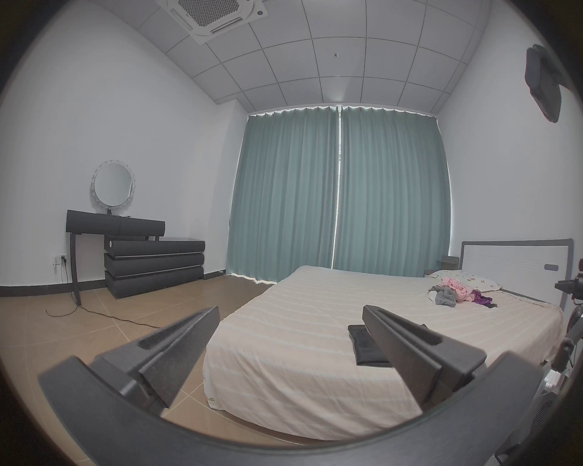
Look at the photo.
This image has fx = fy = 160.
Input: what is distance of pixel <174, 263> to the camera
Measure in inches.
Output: 61.5 in
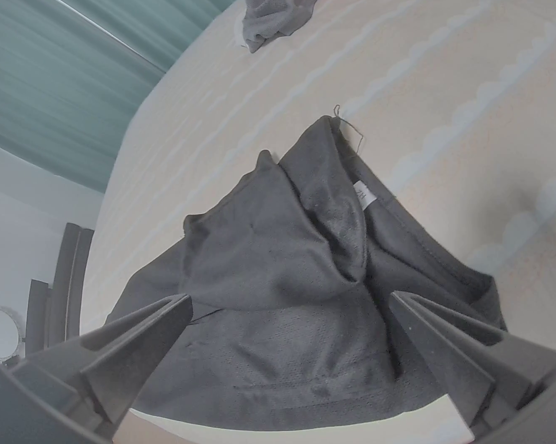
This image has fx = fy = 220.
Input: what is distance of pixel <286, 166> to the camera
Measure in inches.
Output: 6.8 in
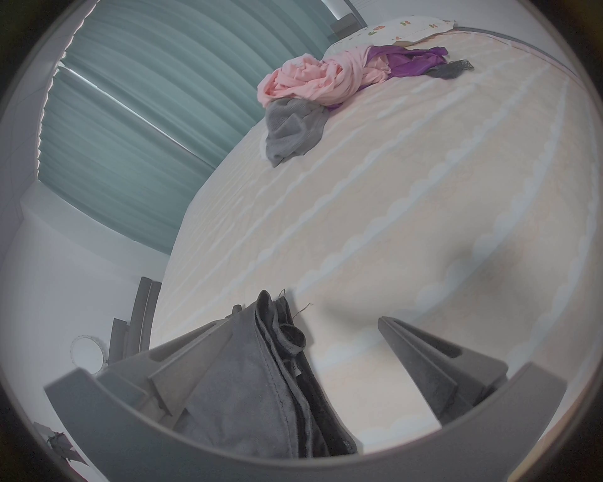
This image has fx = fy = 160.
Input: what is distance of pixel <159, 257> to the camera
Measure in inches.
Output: 74.4 in
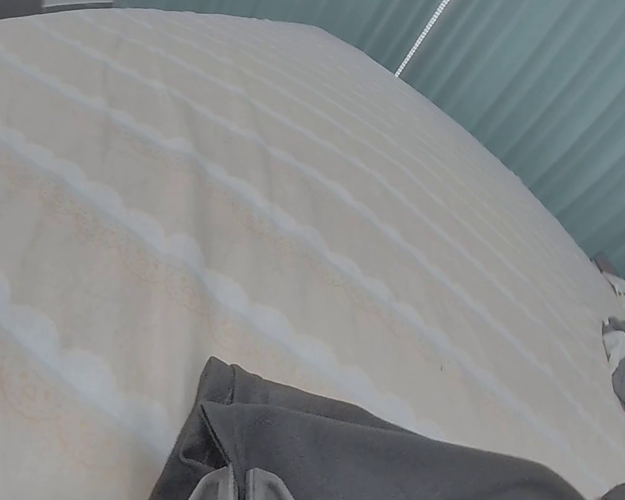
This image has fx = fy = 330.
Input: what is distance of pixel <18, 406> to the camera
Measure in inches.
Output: 3.0 in
